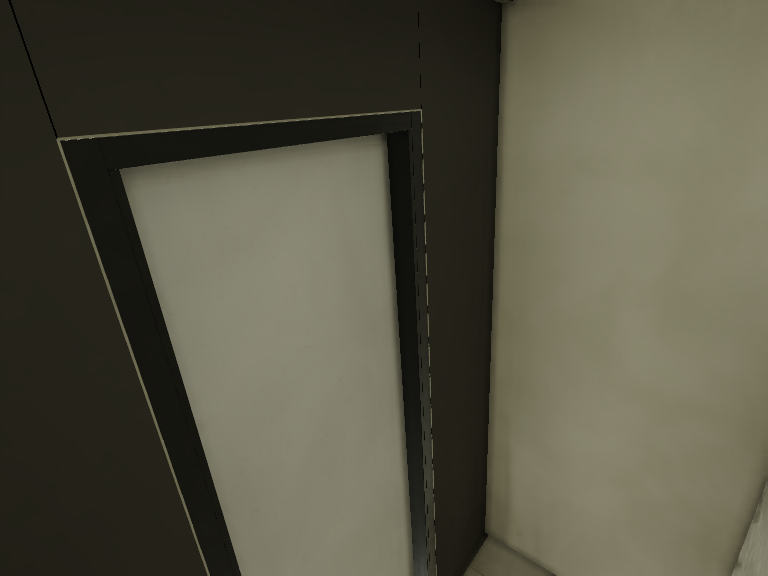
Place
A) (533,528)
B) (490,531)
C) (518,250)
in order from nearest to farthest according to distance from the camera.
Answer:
(518,250)
(533,528)
(490,531)

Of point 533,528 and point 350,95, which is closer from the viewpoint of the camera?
point 350,95

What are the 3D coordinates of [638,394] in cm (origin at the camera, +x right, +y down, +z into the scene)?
(85.5, 35.8, 142.3)

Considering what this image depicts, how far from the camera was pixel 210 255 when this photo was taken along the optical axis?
2.636 ft

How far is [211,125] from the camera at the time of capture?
68.2 cm

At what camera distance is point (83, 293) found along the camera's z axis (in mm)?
591

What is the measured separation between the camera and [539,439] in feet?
5.740

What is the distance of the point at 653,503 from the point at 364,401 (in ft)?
3.745

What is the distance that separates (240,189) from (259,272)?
175 mm

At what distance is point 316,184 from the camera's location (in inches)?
38.06

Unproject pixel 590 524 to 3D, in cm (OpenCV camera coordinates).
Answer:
(84.3, 96.6, 173.0)

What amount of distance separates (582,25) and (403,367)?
1119 millimetres

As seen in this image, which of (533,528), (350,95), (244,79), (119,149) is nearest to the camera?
(119,149)

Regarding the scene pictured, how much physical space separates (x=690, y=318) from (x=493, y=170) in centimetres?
75.2

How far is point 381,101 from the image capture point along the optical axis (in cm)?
97.0

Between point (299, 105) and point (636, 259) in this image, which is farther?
point (636, 259)

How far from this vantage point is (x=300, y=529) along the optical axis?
45.81 inches

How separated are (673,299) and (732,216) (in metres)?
0.273

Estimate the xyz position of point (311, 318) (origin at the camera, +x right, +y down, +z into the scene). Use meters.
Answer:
(-0.178, 0.075, 1.038)

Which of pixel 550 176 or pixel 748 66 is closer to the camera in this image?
pixel 748 66

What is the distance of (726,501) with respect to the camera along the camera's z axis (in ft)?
4.456

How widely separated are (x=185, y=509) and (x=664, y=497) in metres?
1.558

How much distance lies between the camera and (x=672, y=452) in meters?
1.416
